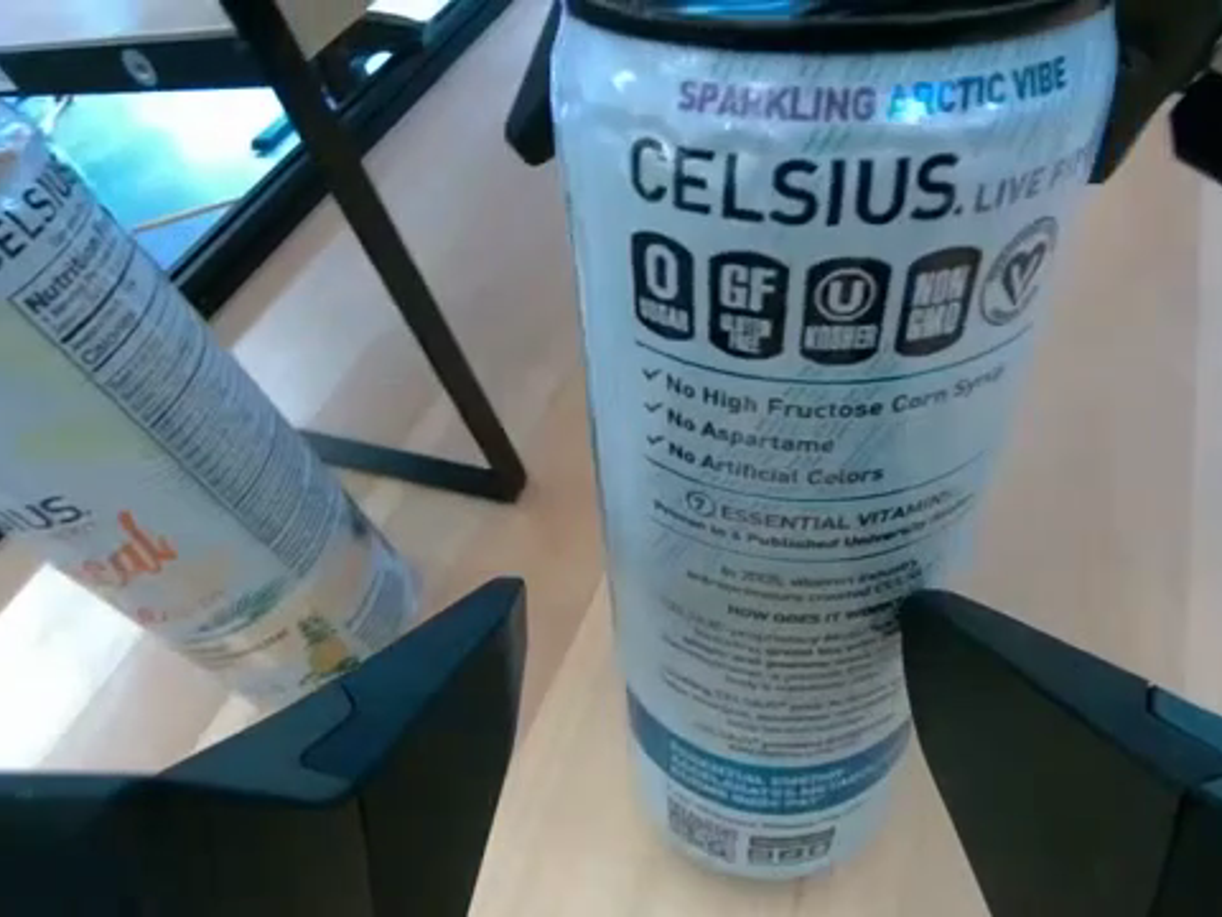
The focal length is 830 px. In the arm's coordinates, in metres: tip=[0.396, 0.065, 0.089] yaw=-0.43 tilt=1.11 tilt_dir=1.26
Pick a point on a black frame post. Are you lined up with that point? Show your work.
Black frame post: pixel (400, 284)
Spot straight below the gripper: (710, 611)
Error right in the image: about -0.067 m
Error up in the image: about 0.103 m
Image right, in the arm's axes = (cos(yaw), sin(yaw)) = (cos(-0.43), sin(-0.43)) = (0.909, -0.417)
Image up, in the arm's axes = (-sin(yaw), cos(yaw)) = (0.417, 0.909)
Move = error right * image right + error up * image up = -0.067 * (0.909, -0.417) + 0.103 * (0.417, 0.909) = (-0.018, 0.122) m
Target = tip + move = (0.396, 0.065) + (-0.018, 0.122) = (0.378, 0.187) m
Distance to move = sqrt((-0.018)^2 + 0.122^2) = 0.123 m
Lined up (within 0.02 m)? 0.123 >= 0.02, so no
